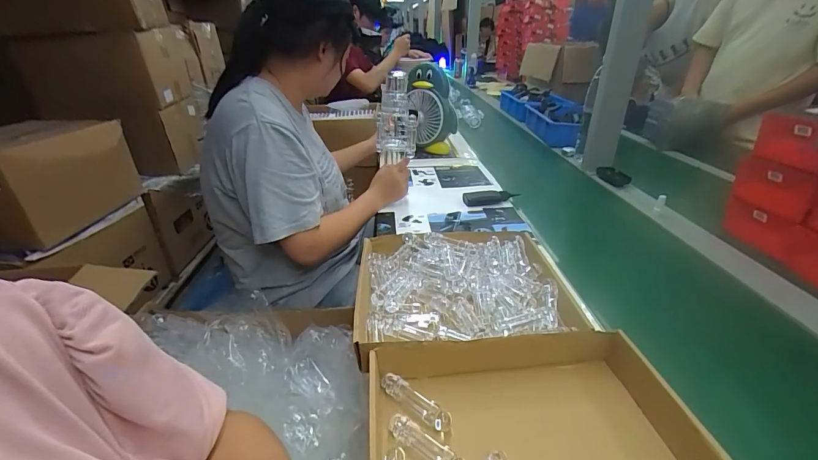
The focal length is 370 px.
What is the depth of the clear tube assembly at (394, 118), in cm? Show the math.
Endpoints: (398, 69), (396, 163)
True size ≈ 22.5 cm
Apparent size = √((398 − 396)² + (163 − 69)²) = 94 px
Depth = focal length × true size ÷ apparent size = 370 × 22.5 ÷ 94 = 88.6 cm
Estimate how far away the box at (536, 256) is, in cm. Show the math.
Endpoints: (353, 347), (584, 304)
True size ≈ 37.8 cm
Apparent size = √((584 − 353)² + (347 − 304)²) = 235 px
Depth = focal length × true size ÷ apparent size = 370 × 37.8 ÷ 235 = 59.5 cm
